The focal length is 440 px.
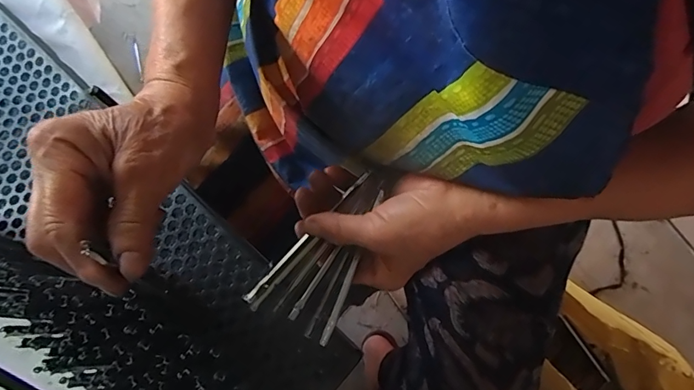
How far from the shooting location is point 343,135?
12.17 inches

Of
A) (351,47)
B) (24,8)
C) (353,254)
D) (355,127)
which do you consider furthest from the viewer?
(24,8)

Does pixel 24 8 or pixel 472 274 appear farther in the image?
pixel 24 8

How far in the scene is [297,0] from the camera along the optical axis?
254 millimetres

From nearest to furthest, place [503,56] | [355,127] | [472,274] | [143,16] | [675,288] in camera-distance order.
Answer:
[503,56]
[355,127]
[472,274]
[675,288]
[143,16]

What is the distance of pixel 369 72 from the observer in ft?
0.853

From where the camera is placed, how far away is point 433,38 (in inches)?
7.38

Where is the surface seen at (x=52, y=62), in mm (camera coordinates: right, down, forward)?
(-249, -112, 371)

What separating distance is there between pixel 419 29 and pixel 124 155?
153 millimetres

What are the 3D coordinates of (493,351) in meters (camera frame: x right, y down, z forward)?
(0.135, 0.145, 0.406)

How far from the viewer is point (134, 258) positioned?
0.220 metres

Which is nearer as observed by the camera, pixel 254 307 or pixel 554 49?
pixel 554 49

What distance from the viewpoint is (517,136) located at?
0.628ft

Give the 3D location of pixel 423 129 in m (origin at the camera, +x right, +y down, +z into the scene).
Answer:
(0.047, -0.040, 0.269)

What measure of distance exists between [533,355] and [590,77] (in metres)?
0.318

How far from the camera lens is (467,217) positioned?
28.1 cm

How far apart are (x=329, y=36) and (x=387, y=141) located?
2.92 inches

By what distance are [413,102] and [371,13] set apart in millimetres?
57

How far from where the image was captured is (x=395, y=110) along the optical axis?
0.267 meters

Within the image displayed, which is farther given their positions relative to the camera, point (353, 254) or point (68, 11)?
point (68, 11)

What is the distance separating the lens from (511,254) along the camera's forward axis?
1.333ft

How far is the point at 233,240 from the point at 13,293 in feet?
0.446

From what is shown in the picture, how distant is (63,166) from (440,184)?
0.215 metres
